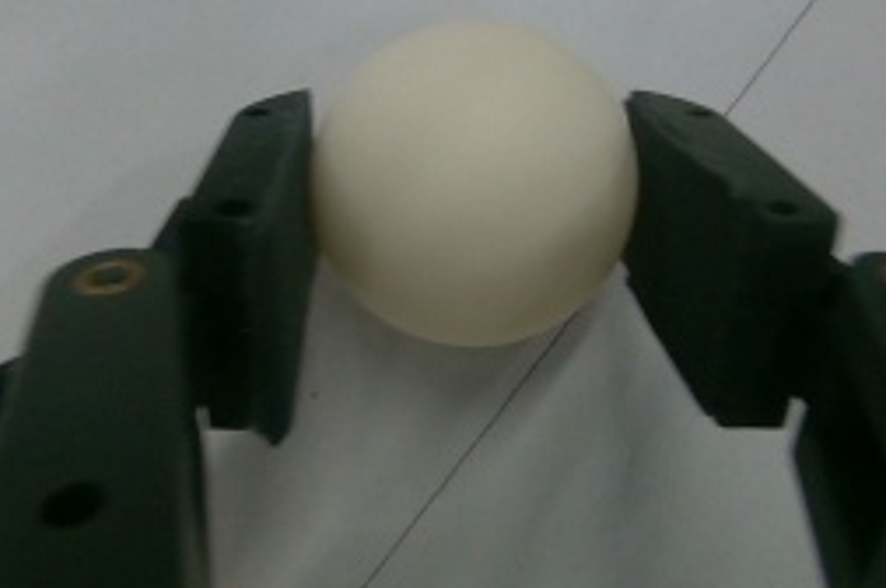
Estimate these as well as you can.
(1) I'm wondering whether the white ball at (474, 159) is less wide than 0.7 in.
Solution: No.
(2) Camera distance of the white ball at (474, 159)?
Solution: Maybe 3.2 in.
